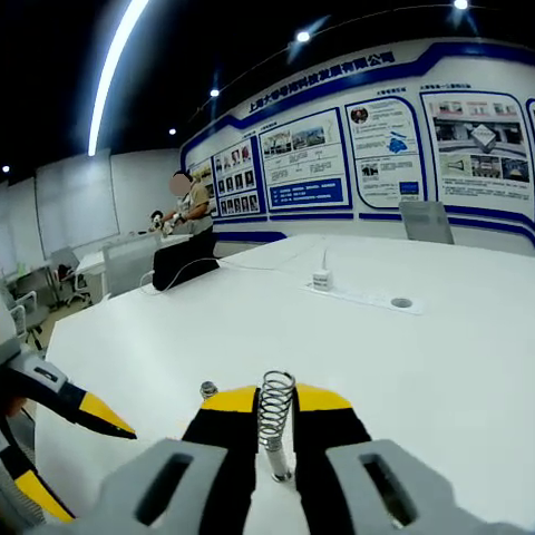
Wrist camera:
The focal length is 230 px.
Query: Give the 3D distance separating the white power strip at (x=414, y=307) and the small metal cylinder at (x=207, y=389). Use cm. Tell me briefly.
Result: Around 35.5 cm, point to point.
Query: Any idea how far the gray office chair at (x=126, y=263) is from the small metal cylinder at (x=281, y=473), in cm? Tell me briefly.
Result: Close to 166.6 cm.
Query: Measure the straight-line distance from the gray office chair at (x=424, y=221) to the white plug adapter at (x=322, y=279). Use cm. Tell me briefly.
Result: I'd say 107.8 cm.
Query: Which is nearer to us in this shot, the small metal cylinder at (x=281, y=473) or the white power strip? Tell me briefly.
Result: Going with the small metal cylinder.
